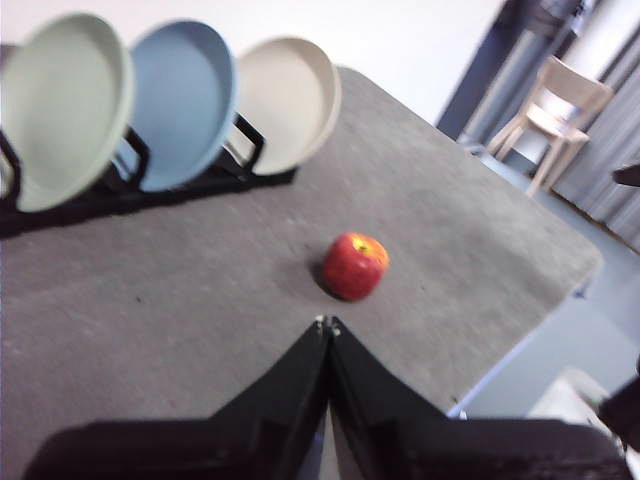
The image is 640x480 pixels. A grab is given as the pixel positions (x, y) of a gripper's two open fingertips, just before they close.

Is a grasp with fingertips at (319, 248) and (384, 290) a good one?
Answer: Yes

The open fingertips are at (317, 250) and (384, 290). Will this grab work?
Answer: Yes

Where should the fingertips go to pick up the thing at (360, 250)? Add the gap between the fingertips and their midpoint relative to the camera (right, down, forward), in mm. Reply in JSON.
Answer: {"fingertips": [[319, 247], [386, 286]], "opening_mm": 89, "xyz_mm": [29, 31, 521]}

